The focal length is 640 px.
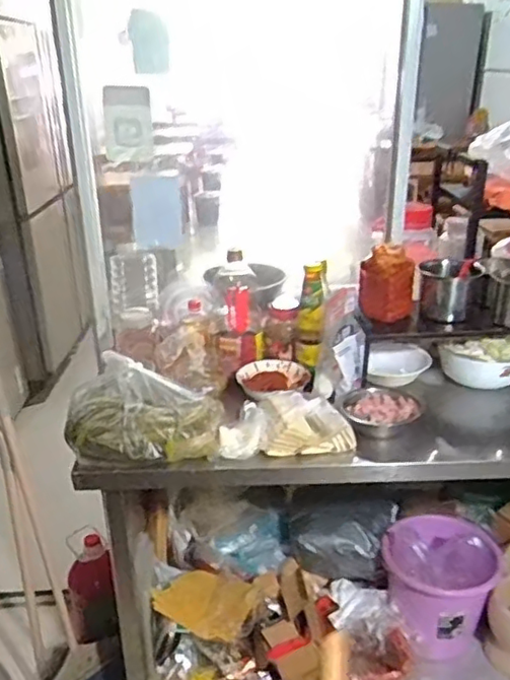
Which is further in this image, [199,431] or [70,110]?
[70,110]

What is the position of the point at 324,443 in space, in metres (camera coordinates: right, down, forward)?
(0.126, 0.186, 1.144)

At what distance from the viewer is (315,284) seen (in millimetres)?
1335

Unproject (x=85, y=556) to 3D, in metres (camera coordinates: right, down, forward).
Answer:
(-0.426, 0.546, 1.583)

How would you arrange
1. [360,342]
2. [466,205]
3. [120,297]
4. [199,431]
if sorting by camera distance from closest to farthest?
1. [199,431]
2. [360,342]
3. [120,297]
4. [466,205]

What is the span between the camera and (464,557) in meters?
1.488

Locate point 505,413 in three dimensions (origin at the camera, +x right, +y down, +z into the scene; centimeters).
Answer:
(54.4, 16.1, 138.6)

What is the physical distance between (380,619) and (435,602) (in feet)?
0.430

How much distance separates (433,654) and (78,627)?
86.4cm

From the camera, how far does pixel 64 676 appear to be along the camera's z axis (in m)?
1.449

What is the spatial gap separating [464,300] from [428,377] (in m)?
0.196

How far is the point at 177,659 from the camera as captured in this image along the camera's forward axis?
1419 millimetres

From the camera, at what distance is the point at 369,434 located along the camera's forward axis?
1.196 meters

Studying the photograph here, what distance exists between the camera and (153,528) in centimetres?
171.1

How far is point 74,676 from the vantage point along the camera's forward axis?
1.462m

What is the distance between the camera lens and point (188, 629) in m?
1.386

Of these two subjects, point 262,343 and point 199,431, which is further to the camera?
point 262,343

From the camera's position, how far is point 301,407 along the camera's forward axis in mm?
1141

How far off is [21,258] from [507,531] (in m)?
2.147

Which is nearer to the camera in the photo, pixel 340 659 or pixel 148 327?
pixel 340 659

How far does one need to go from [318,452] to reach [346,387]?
18.5cm

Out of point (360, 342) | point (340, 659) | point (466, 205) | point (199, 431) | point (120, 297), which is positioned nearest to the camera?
point (340, 659)

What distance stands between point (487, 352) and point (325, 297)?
0.359m
